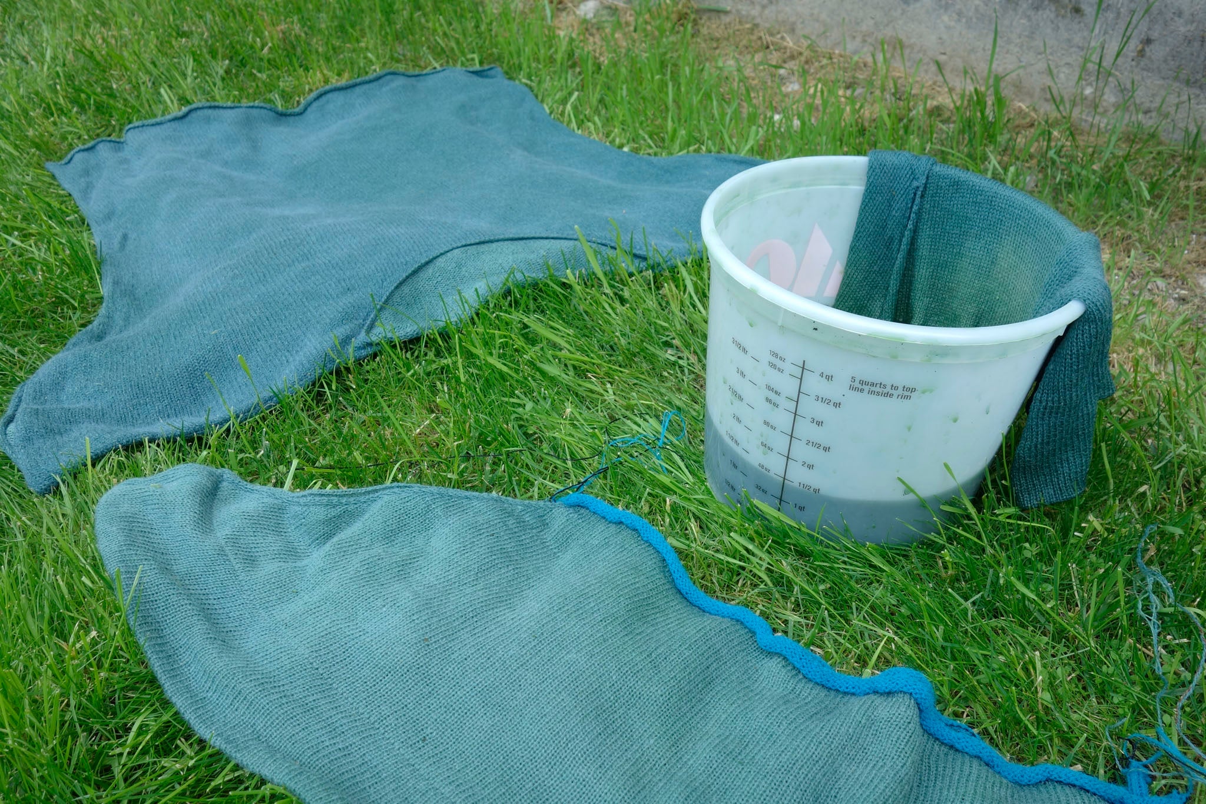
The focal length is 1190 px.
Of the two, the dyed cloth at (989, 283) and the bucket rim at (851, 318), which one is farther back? The dyed cloth.
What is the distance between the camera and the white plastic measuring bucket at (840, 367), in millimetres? 669 mm.
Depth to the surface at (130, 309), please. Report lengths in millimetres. 991 mm.
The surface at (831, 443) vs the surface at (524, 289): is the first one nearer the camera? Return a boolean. True
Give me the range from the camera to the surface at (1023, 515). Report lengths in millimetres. 768 mm.
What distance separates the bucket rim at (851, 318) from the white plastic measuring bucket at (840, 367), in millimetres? 35 mm.
